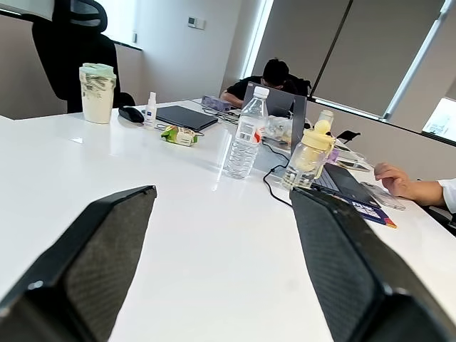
If objects were handed over in order from the top of the image to the bottom, which of the lidded cup or the yellow-lidded bottle at <308, 156> would be handed over last?
the yellow-lidded bottle
To nest the lidded cup onto the yellow-lidded bottle at <308, 156>, which horizontal direction must the lidded cup move as the camera sees it: right or left?
right
From the camera's view, does putting your hand on the left side of the yellow-lidded bottle at <308, 156> and pushing move the yellow-lidded bottle at <308, 156> toward the lidded cup?
no
